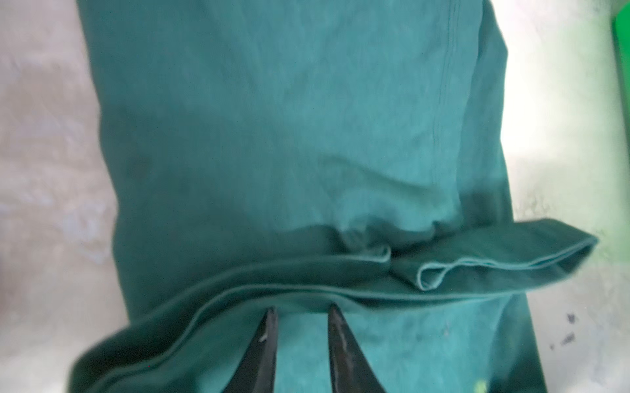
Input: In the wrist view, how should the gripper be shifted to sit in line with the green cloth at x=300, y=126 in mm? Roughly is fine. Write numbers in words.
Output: Left by zero millimetres and up by sixty-four millimetres
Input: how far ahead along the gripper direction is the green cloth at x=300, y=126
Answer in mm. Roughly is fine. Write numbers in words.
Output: Fifty-eight millimetres
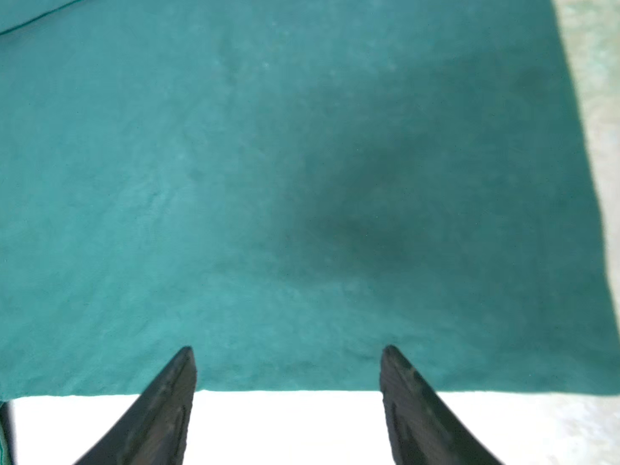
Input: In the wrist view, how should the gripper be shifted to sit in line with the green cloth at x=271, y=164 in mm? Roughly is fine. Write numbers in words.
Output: Left by seven millimetres and up by thirty-seven millimetres
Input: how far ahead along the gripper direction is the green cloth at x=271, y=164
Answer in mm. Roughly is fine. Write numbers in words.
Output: Eighty-nine millimetres
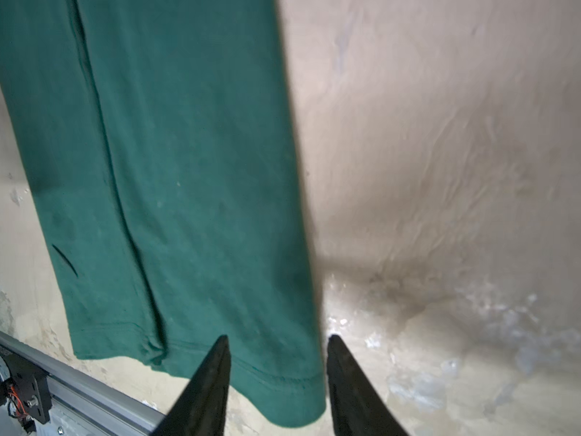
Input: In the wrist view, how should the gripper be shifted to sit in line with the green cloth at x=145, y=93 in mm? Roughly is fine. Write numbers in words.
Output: Left by seventy-four millimetres and up by eighty-four millimetres
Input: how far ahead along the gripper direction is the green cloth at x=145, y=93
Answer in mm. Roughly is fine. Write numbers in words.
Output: Ninety-four millimetres
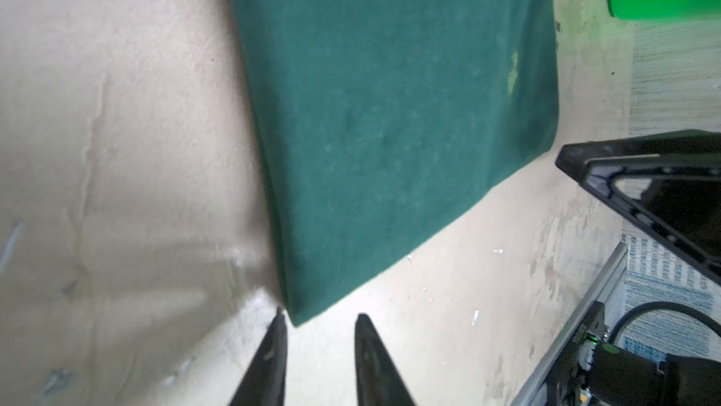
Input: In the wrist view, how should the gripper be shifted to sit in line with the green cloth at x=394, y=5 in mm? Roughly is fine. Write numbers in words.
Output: Right by twenty-nine millimetres and up by eighty-seven millimetres
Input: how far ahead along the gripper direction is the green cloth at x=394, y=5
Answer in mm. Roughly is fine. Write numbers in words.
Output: Sixty-six millimetres
